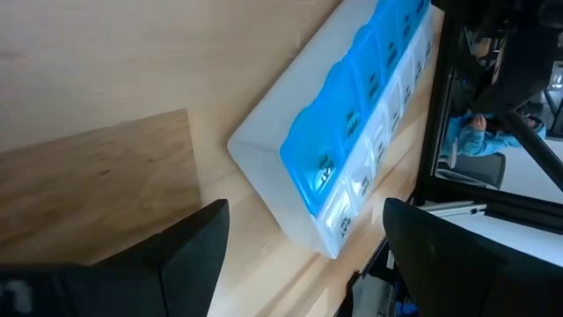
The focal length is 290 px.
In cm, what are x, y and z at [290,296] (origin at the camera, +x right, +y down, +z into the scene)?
(0.5, 8.5, 18.0)

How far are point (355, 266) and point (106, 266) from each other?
0.267m

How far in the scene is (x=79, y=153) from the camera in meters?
0.069

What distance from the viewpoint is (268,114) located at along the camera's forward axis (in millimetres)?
111

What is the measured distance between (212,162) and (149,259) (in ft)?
0.155

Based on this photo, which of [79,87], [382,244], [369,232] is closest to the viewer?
[79,87]

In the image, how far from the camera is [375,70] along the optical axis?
14.4 cm

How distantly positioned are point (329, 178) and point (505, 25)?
0.589 ft

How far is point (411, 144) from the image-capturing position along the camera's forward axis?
380 mm

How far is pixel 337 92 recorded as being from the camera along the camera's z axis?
4.63 inches

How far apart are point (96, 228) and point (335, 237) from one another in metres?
0.103

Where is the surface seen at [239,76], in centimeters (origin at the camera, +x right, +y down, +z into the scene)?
(-1.6, -3.1, 10.5)

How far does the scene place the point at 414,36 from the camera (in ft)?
0.611

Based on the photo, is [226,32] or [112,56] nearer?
[112,56]

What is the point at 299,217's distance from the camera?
128 mm

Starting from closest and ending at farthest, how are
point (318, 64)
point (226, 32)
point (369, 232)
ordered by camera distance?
point (226, 32), point (318, 64), point (369, 232)

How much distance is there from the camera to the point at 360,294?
1.032 ft

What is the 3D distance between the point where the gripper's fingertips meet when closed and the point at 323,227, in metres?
0.026

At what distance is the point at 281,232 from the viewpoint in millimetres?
152

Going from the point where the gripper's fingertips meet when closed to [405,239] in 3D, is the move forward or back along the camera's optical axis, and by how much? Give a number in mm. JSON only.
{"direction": "back", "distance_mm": 20}

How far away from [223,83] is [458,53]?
0.428m

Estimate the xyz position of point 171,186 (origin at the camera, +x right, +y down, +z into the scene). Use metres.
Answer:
(-0.036, 0.008, 0.092)

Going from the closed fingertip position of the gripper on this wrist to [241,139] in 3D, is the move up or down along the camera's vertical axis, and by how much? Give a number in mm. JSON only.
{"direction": "up", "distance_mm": 27}

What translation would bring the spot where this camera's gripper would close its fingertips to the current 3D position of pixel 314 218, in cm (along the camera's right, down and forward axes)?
(0.3, 0.6, 1.4)

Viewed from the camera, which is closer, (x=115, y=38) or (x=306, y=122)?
(x=115, y=38)

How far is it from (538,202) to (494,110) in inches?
13.16

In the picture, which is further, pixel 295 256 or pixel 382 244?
pixel 382 244
